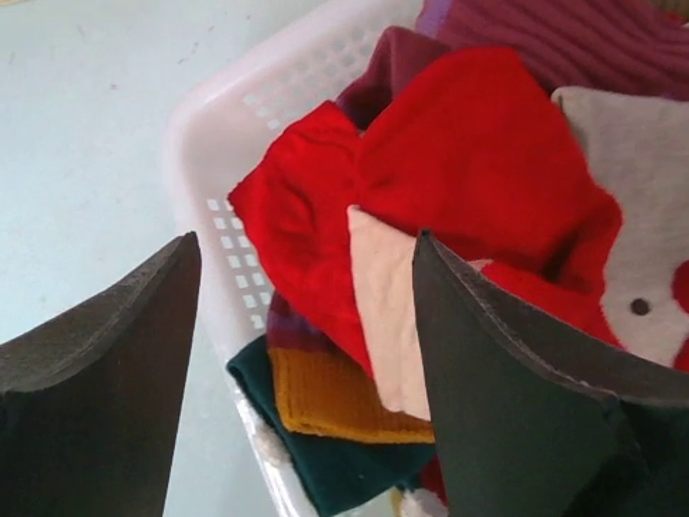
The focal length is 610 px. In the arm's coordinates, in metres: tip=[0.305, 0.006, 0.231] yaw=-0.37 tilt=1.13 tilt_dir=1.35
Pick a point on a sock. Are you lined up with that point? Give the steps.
Sock: pixel (349, 471)
Going straight down, the gripper lands at: (373, 271)
Offset right in the image ≈ -0.017 m
Offset up in the image ≈ -0.077 m
Image right, in the arm's axes = (cos(yaw), sin(yaw)) = (cos(-0.37), sin(-0.37)) = (0.932, -0.362)
Image up, in the arm's axes = (-sin(yaw), cos(yaw)) = (0.362, 0.932)
Move = offset right × image right + offset up × image up = -0.017 × (0.932, -0.362) + (-0.077) × (0.362, 0.932) = (-0.044, -0.066) m
New position = tip + move = (0.305, 0.006) + (-0.044, -0.066) = (0.261, -0.060) m
Distance to move = √((-0.044)² + (-0.066)²) = 0.079 m
Lined up (within 0.02 m)? 0.079 ≥ 0.02, so no
